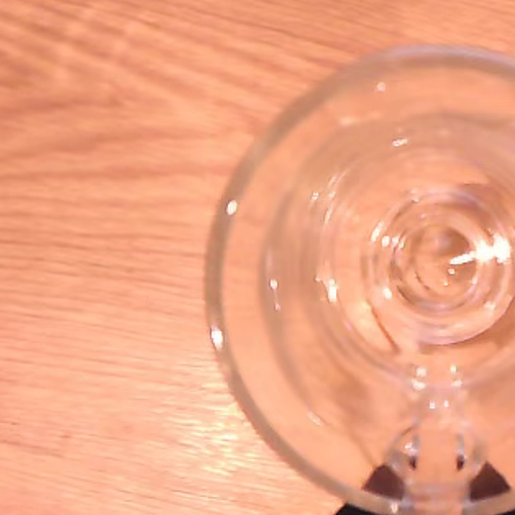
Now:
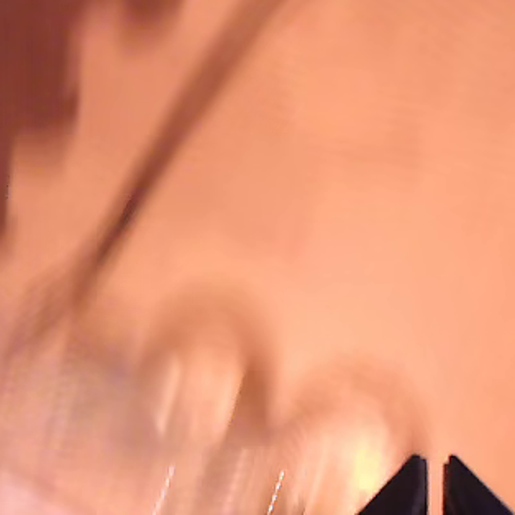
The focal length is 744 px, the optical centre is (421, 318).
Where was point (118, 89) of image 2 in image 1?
out of view
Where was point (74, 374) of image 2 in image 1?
out of view
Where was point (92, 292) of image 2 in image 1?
out of view
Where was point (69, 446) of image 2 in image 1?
out of view
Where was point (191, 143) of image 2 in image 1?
out of view
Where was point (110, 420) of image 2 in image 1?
out of view
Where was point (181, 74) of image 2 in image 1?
out of view
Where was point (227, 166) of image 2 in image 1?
out of view
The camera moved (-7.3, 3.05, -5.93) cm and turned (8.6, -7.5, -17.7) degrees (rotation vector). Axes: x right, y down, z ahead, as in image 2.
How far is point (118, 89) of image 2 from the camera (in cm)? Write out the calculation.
Same point in image 1: out of view, so can't triangulate
Depth by eye ≈ 34.3 cm
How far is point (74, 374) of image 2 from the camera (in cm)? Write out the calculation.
Same point in image 1: out of view, so can't triangulate
Depth by eye ≈ 32.6 cm
